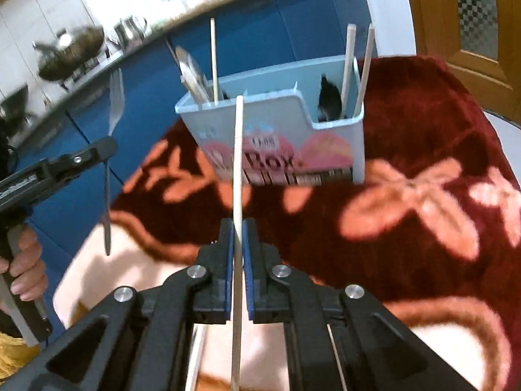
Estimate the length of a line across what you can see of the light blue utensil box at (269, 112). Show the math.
Real size: about 12.9 cm
Opposite edges: (267, 67), (273, 184)
Size in the image = sqrt((273 - 267)^2 + (184 - 67)^2) = 117 px
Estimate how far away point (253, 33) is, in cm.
78.8
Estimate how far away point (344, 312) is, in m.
0.057
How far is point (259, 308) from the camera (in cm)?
6.5
